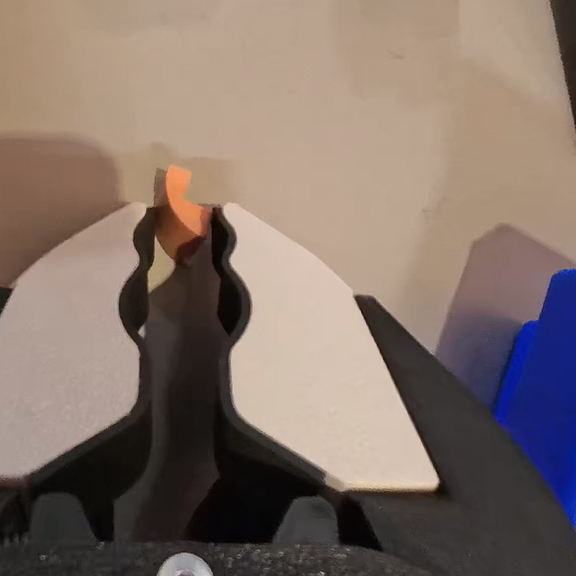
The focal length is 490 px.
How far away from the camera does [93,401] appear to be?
0.232 ft

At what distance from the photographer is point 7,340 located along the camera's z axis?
76mm

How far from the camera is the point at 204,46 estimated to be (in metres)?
0.149

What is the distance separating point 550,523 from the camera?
2.80 inches

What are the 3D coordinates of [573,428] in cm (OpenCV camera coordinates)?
(6.2, 3.1, 13.2)

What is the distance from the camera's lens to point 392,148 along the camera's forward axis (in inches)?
6.75

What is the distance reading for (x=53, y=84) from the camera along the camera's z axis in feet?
0.430

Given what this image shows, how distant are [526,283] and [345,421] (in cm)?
13.3

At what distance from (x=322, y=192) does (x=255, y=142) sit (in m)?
0.027

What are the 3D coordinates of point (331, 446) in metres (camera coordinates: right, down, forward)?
(0.005, 0.021, 0.073)

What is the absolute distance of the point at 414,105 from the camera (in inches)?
6.89

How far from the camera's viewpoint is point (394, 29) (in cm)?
17.3

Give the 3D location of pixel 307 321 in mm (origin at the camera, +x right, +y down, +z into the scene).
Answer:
(2, 6, 93)

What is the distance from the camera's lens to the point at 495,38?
7.38 inches
